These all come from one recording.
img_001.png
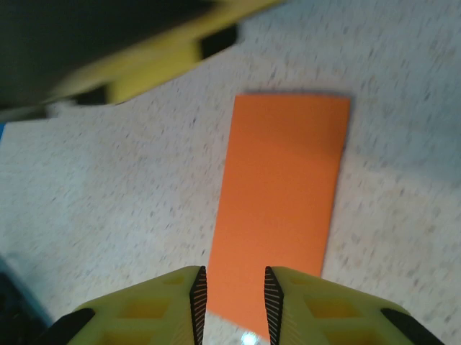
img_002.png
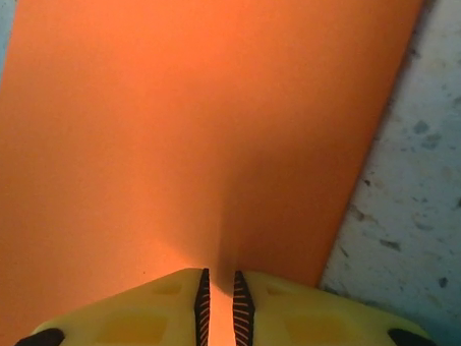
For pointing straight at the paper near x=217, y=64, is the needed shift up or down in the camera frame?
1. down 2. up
2
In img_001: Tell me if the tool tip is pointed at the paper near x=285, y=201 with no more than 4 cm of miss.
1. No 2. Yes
1
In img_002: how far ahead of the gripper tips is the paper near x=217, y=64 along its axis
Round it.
1 cm
